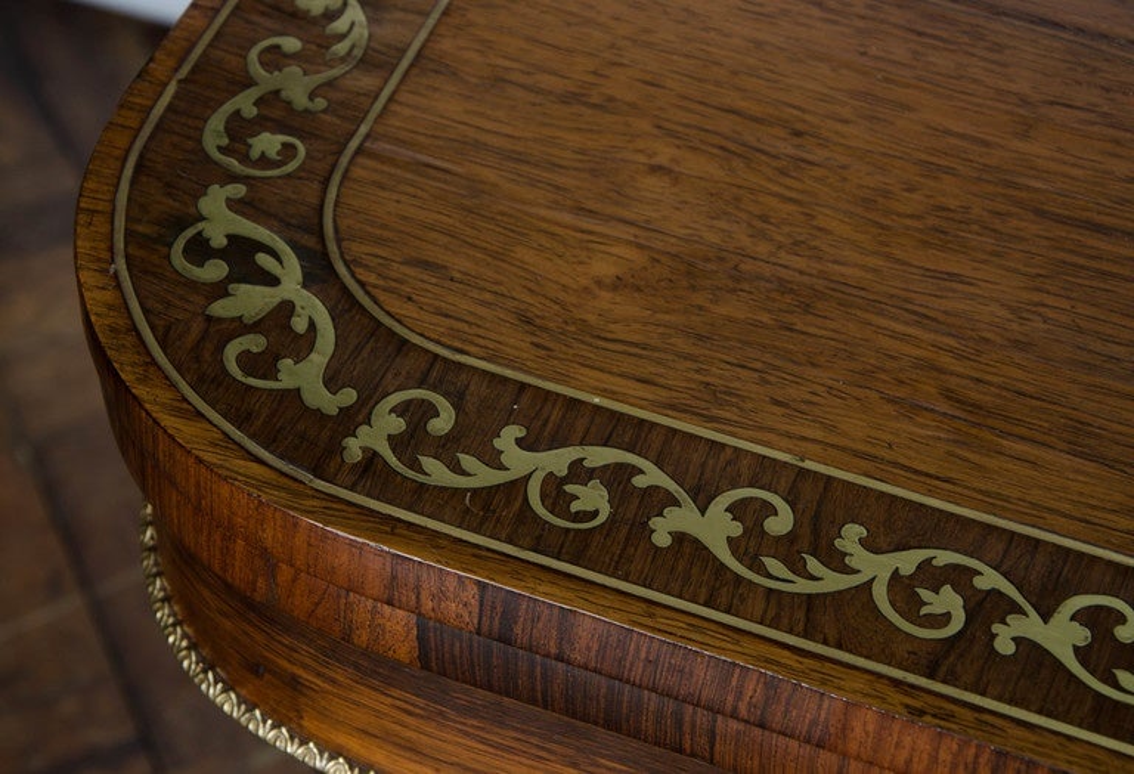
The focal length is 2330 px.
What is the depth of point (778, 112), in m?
0.801
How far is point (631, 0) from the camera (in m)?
0.834
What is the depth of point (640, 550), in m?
0.698
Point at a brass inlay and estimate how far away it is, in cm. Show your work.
Location: (262, 300)
Edge pixels: (200, 200), (332, 412)
Apparent size = √((332 - 200)² + (412 - 200)²) = 250 px
Physical size ≈ 8.0 cm
Distance = focal length × physical size / apparent size = 2330 × 8.0 / 250 = 74.6 cm
